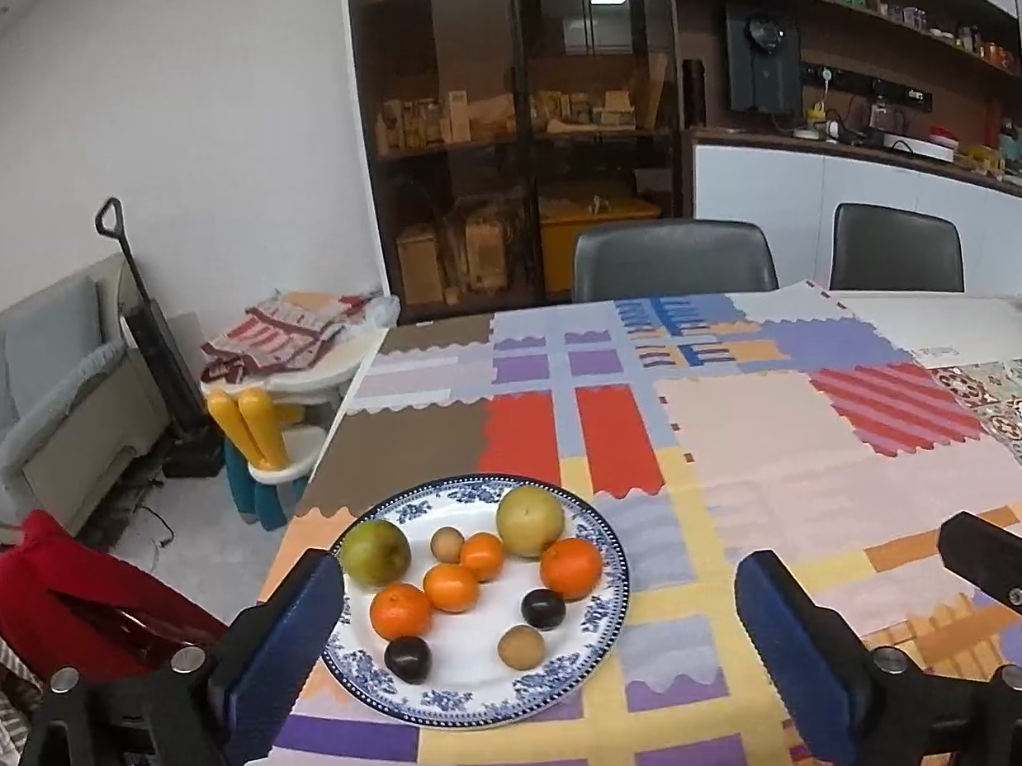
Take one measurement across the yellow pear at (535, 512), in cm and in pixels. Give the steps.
Actual span ≈ 4.8 cm
Edges: (503, 543), (554, 496)
Span in the image = √((554 − 503)² + (543 − 496)²) = 69 px
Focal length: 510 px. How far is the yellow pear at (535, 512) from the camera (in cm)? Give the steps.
Distance from the camera = focal length × actual span ÷ span in the image = 510 × 4.8 ÷ 69 = 35.5 cm
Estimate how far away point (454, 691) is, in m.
0.259
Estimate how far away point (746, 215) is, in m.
1.178
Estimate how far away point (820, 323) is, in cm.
66.0
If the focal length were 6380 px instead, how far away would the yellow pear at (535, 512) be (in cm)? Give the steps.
Distance from the camera = focal length × actual span ÷ span in the image = 6380 × 4.8 ÷ 69 = 443.8 cm
